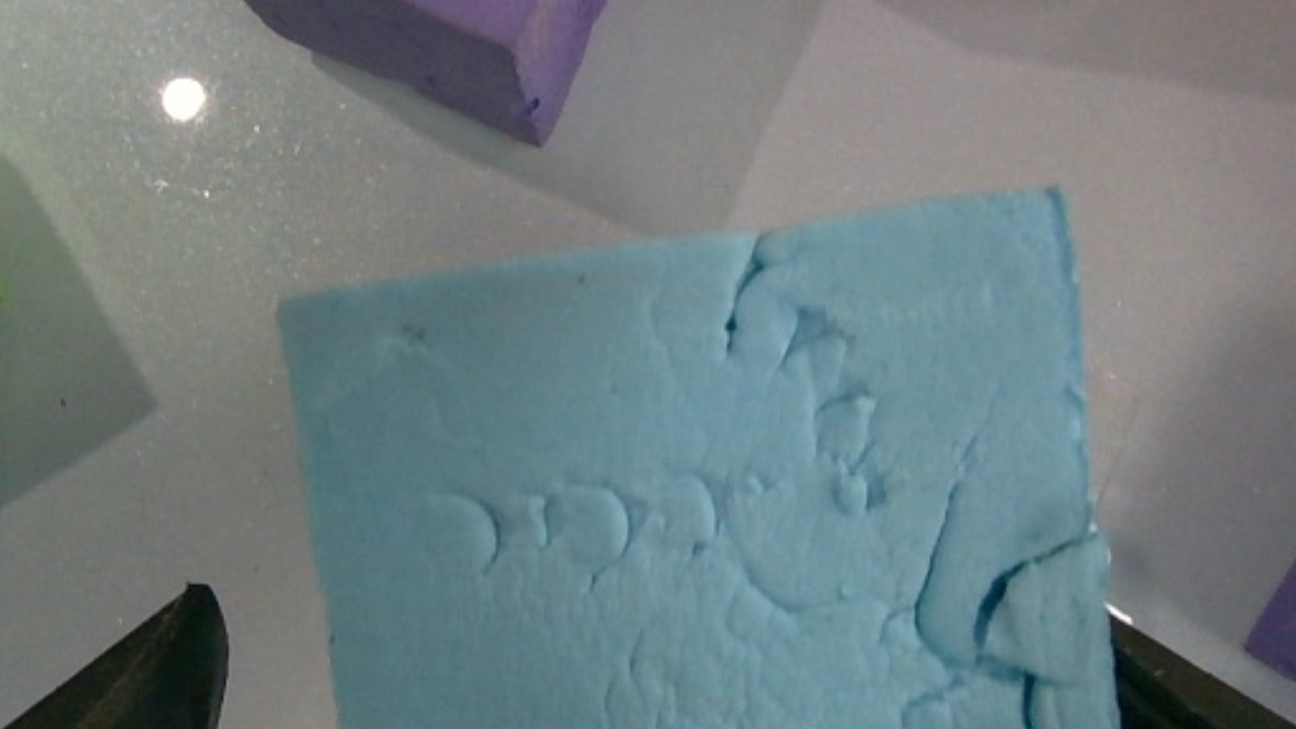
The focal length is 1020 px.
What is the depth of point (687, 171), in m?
0.202
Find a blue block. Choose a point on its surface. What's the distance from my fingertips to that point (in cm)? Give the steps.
Where the fingertips would meet: pixel (618, 629), depth ≈ 10.2 cm
Blue block: pixel (735, 628), depth ≈ 7.6 cm
Forward = object depth − fingertip depth = 7.6 − 10.2 = -2.6 cm
Right of the fingertips ≈ 0.7 cm
Down from the fingertips ≈ -0.5 cm
Distance = √(forward² + right² + down²) = √((-2.6)² + 0.7² + (-0.5)²) = 2.7 cm
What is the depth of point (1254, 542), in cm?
19.1
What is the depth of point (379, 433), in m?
0.078
